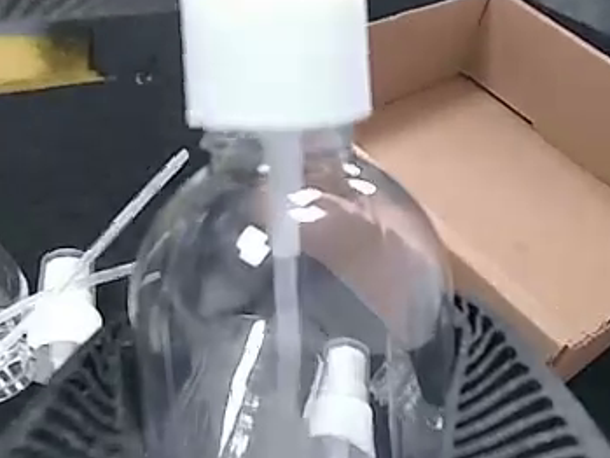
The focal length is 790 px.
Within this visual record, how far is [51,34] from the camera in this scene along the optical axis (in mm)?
138

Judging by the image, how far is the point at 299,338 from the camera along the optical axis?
0.308 feet

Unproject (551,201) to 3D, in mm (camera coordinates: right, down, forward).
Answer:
(103, -11, 331)

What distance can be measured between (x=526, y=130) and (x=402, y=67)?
0.211ft

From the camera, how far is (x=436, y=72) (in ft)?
1.249

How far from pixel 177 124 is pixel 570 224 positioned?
16.6 cm

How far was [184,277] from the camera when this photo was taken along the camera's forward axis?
98mm

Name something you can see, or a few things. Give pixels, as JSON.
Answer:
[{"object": "clear bottle", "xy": [296, 301]}]

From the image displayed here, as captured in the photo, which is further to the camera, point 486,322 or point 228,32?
point 486,322

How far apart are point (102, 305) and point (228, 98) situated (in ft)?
0.614

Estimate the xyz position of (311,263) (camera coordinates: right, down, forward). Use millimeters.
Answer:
(1, 4, 93)

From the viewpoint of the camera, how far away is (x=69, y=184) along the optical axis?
290 millimetres

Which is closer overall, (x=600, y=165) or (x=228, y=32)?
(x=228, y=32)

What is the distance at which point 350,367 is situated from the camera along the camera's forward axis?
9.5 centimetres

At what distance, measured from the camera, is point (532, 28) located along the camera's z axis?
0.364 meters

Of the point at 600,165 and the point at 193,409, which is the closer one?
the point at 193,409

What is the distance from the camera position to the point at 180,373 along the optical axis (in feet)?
0.323
